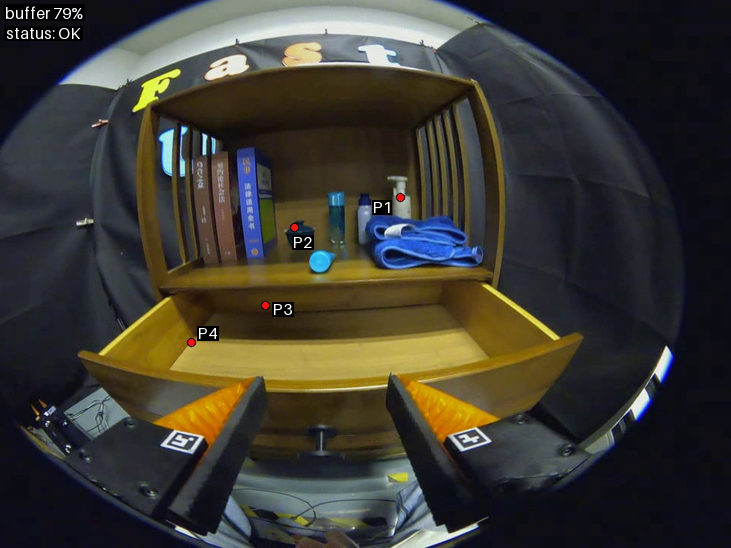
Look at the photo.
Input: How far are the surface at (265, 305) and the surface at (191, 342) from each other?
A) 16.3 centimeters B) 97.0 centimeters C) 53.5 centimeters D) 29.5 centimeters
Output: A) 16.3 centimeters
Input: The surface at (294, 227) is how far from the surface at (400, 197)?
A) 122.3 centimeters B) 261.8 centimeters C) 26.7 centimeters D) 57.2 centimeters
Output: C) 26.7 centimeters
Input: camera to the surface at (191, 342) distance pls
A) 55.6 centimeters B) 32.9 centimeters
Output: B) 32.9 centimeters
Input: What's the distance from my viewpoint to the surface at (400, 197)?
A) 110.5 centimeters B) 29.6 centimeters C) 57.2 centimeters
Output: C) 57.2 centimeters
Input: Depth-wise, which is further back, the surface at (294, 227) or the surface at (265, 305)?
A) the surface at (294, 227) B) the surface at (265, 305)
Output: A) the surface at (294, 227)
